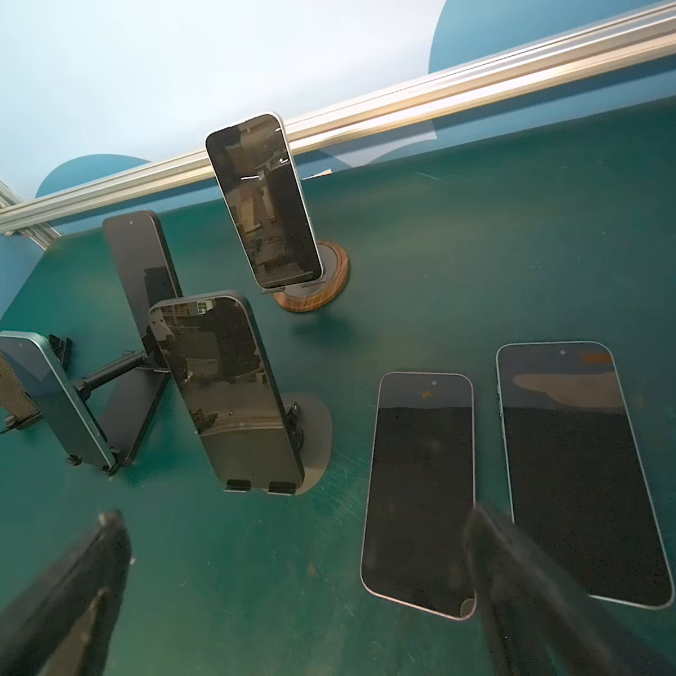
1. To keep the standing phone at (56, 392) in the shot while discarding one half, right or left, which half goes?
right
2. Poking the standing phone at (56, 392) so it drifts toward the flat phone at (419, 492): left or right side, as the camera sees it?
left
